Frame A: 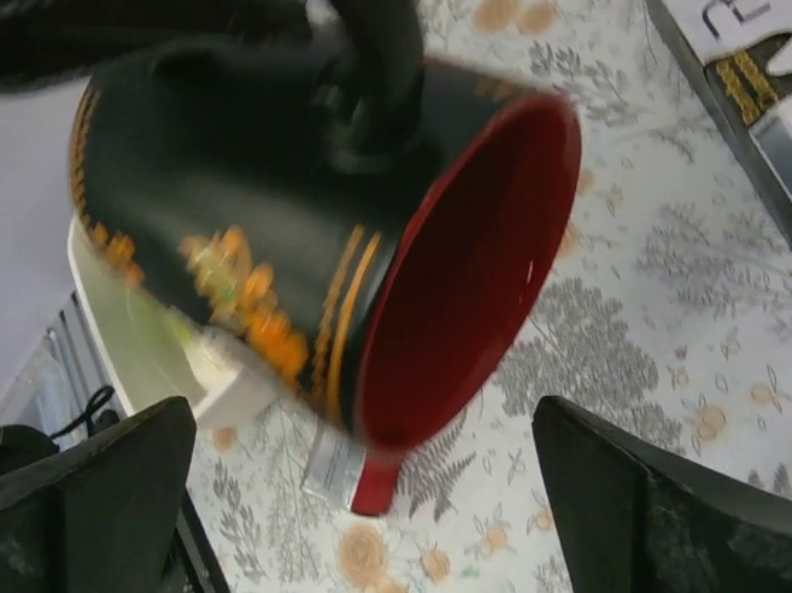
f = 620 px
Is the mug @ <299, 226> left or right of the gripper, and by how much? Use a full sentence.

Compared with the fingertips, the mug @ <299, 226> sits off to the side by 0.5 inches to the left.

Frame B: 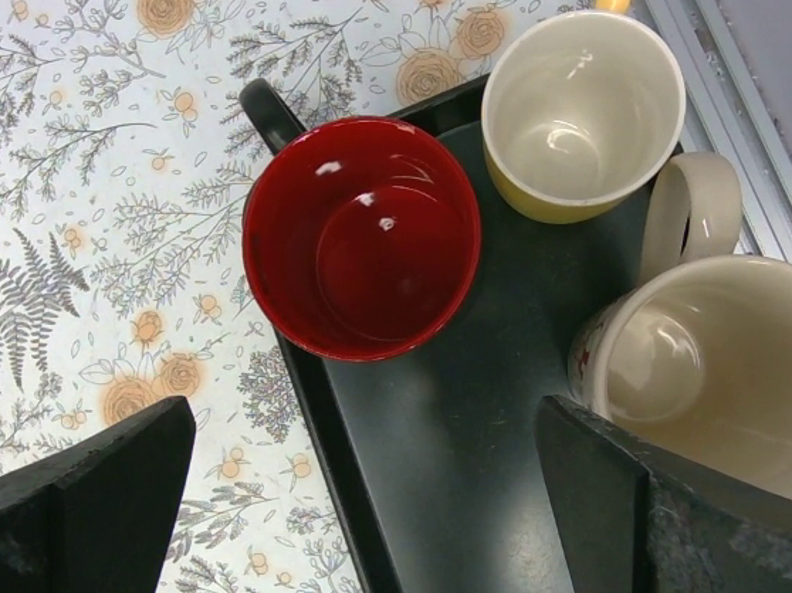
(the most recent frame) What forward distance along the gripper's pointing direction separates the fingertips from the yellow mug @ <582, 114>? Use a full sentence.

The forward offset of the yellow mug @ <582, 114> from the gripper's fingertips along the tool axis is 8.6 inches.

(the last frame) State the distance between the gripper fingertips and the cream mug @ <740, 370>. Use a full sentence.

The distance separating the cream mug @ <740, 370> from the fingertips is 9.0 inches.

